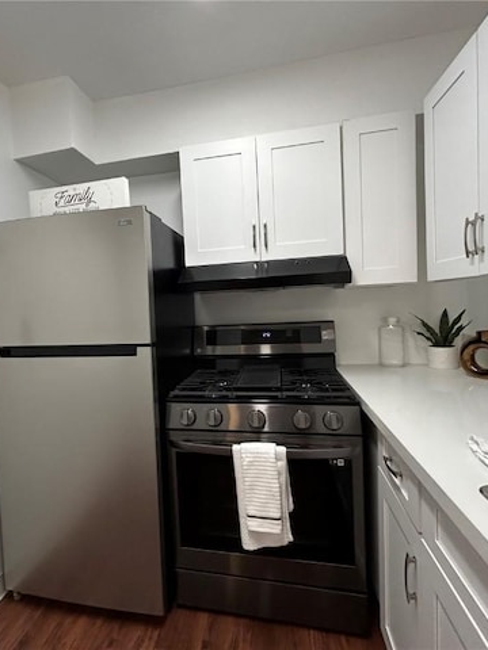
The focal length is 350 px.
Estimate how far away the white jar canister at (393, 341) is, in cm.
187.3
